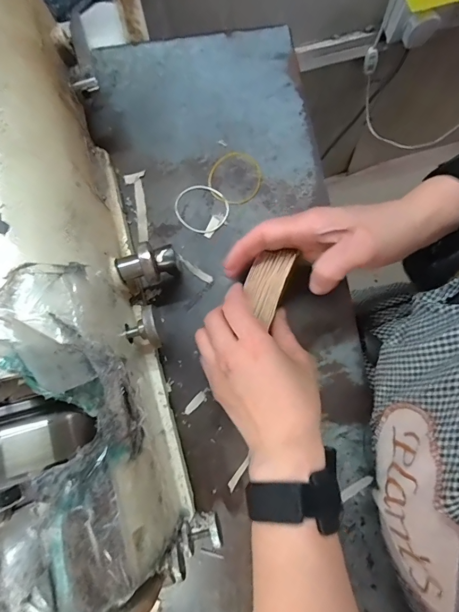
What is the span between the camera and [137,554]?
21.2 centimetres

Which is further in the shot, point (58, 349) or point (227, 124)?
point (227, 124)

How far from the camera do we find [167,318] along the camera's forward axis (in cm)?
35.1

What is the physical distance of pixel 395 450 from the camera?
25.1 cm

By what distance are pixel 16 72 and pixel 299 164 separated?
0.824ft

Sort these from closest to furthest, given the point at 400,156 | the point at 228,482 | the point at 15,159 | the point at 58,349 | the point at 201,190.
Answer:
the point at 58,349 < the point at 15,159 < the point at 228,482 < the point at 201,190 < the point at 400,156

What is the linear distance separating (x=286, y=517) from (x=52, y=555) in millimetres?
128

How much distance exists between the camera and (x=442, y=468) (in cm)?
19.7

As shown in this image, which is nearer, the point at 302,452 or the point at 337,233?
the point at 302,452

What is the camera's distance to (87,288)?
24.5cm

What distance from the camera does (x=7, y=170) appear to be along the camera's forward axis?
0.230 meters

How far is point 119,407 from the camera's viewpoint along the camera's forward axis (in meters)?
0.229

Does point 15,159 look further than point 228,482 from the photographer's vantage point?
No

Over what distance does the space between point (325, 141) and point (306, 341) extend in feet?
2.580

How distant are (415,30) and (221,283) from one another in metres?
0.613

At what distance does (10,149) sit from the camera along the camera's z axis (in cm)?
23.6

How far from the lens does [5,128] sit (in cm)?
23.8

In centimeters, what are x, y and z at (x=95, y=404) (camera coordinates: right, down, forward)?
(-8.1, 5.9, 22.1)

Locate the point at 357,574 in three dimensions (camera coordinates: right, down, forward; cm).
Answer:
(10.7, 22.3, 30.5)

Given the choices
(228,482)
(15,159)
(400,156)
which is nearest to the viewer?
(15,159)

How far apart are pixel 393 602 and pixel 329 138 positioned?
3.099ft

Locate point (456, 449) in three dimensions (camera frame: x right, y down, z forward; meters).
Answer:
(0.119, 0.075, 0.193)
